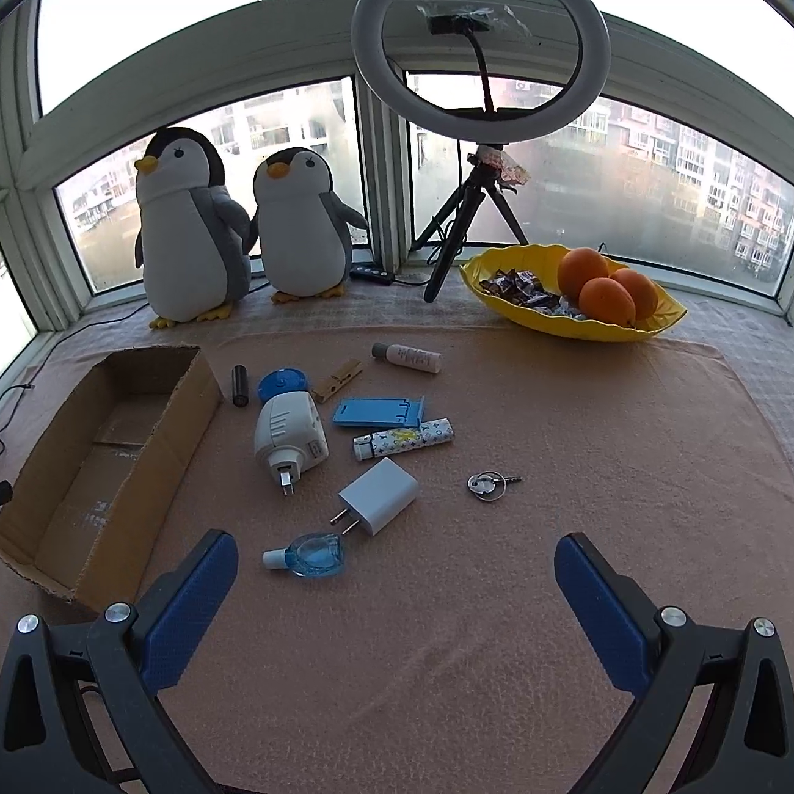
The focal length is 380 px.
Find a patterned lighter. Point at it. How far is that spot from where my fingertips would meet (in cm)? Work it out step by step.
Where the fingertips would meet: at (397, 528), depth ≈ 12.9 cm
Patterned lighter: at (405, 438), depth ≈ 30.6 cm
Forward = object depth − fingertip depth = 30.6 − 12.9 = 17.7 cm
Right of the fingertips ≈ 0.8 cm
Down from the fingertips ≈ -2.5 cm
Distance = √(forward² + right² + down²) = √(17.7² + 0.8² + (-2.5)²) = 17.9 cm
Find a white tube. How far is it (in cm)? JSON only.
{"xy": [408, 358], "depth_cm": 36.8}
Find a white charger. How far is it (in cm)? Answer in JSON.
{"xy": [381, 495], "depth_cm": 25.8}
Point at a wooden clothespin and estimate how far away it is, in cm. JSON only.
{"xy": [338, 380], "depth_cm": 35.9}
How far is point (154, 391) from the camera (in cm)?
37.6
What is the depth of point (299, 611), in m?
0.223
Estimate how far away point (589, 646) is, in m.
0.189
